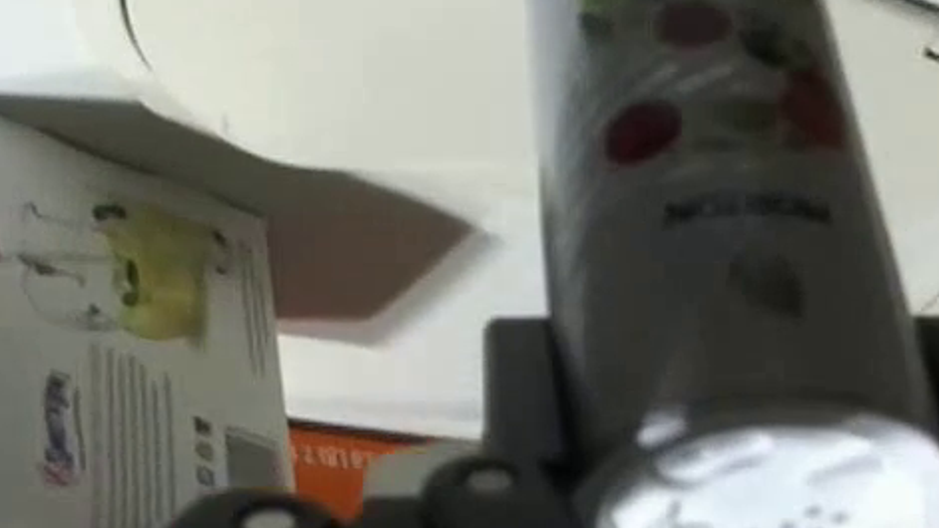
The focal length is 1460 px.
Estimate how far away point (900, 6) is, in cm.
47.3
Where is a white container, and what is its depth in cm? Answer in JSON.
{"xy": [706, 138], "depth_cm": 16.1}
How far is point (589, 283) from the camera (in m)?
0.158
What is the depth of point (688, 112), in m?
0.165
